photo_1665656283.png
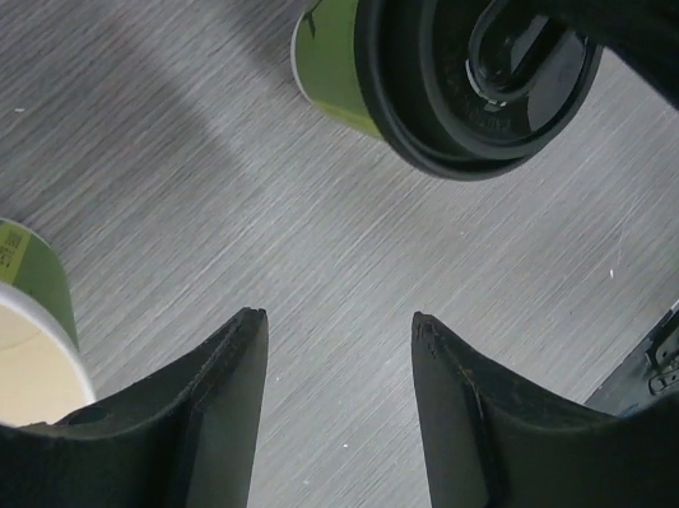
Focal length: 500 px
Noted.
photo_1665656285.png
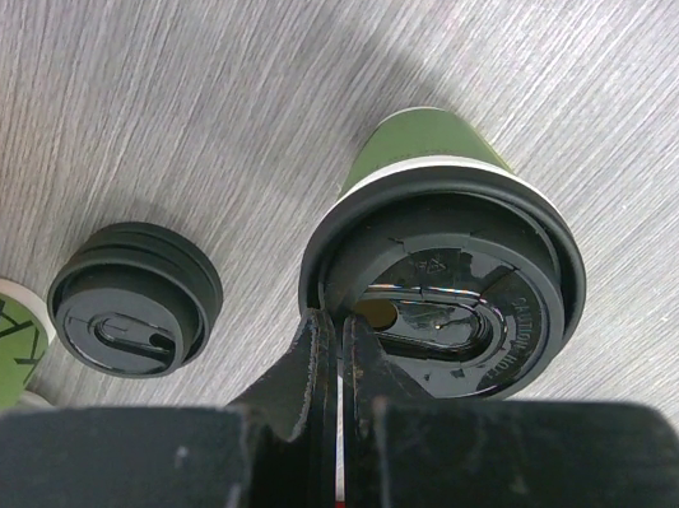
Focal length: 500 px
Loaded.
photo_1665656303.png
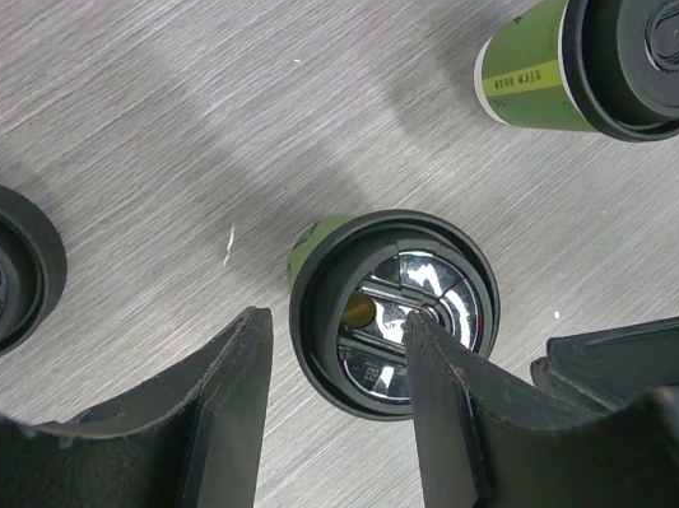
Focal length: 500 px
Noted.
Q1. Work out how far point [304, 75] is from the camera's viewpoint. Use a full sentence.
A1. The camera sees point [304, 75] at a depth of 11.4 inches.

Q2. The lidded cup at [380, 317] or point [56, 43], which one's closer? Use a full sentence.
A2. Of point [56, 43] and the lidded cup at [380, 317], the one in front from the camera's view is the lidded cup at [380, 317].

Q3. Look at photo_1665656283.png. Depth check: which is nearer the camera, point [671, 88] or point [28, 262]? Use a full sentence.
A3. Of point [671, 88] and point [28, 262], the shallower in depth is point [671, 88].

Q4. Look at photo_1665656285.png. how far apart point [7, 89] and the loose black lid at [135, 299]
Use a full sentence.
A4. The direct distance between point [7, 89] and the loose black lid at [135, 299] works out to 4.8 inches.

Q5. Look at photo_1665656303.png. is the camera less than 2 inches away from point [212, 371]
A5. No

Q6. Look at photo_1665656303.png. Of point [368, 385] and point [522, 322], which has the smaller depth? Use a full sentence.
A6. When point [368, 385] and point [522, 322] are compared by distance to the camera, the closer is point [368, 385].

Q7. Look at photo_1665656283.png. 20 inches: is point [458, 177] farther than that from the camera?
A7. No

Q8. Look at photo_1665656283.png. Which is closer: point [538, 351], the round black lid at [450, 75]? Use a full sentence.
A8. Measured from the camera, the closer of point [538, 351] and the round black lid at [450, 75] is the round black lid at [450, 75].

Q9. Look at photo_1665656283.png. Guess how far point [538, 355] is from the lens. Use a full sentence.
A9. The picture puts point [538, 355] at a depth of 15.3 inches.

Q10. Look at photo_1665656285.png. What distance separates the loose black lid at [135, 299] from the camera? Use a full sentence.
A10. Along the camera's viewing axis, the loose black lid at [135, 299] is 10.1 inches out.

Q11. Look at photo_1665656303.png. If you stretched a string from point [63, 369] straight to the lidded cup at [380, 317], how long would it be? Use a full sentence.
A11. The distance from point [63, 369] to the lidded cup at [380, 317] is 7.8 inches.

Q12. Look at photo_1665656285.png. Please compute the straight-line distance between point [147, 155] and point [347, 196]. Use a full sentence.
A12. Going straight from point [147, 155] to point [347, 196] covers 6.3 inches.

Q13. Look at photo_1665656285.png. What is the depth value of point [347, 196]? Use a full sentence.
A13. The camera's distance to point [347, 196] comes out to 5.7 inches.

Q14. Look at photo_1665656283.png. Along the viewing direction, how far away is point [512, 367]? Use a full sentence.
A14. Point [512, 367] is at a depth of 15.0 inches.

